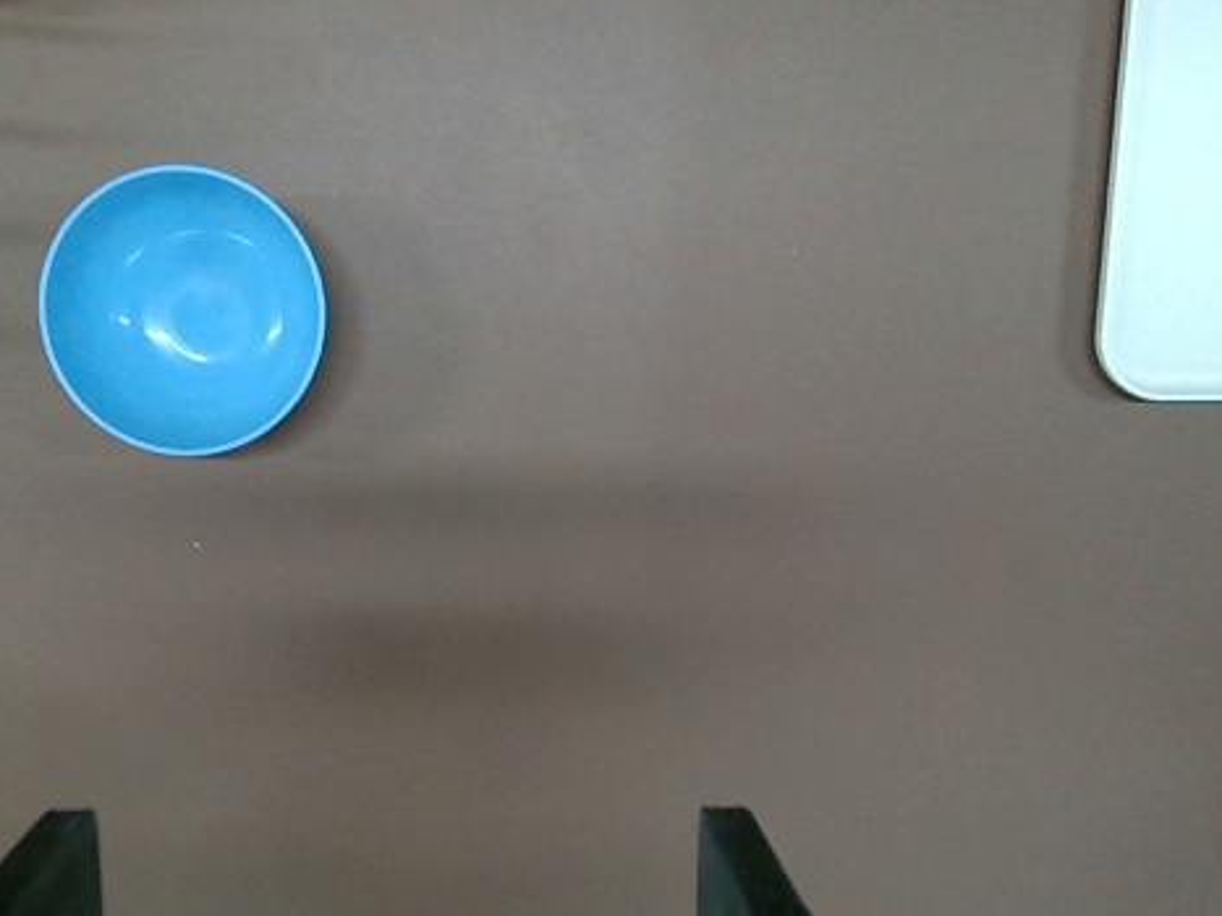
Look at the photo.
Question: What's the blue bowl's width? Measure in centimetres. Number only.
Answer: 13.4

